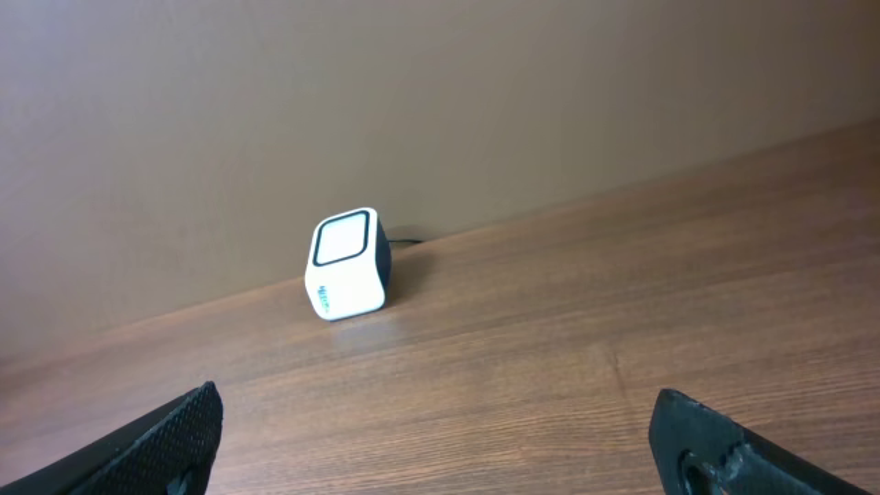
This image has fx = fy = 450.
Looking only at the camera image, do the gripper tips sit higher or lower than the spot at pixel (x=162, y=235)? Lower.
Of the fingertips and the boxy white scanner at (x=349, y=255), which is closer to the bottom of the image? The fingertips.
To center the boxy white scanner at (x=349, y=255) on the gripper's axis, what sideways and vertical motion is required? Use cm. Left by 10.2 cm and down by 15.3 cm.
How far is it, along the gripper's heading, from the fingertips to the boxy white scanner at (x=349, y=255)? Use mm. 394 mm.
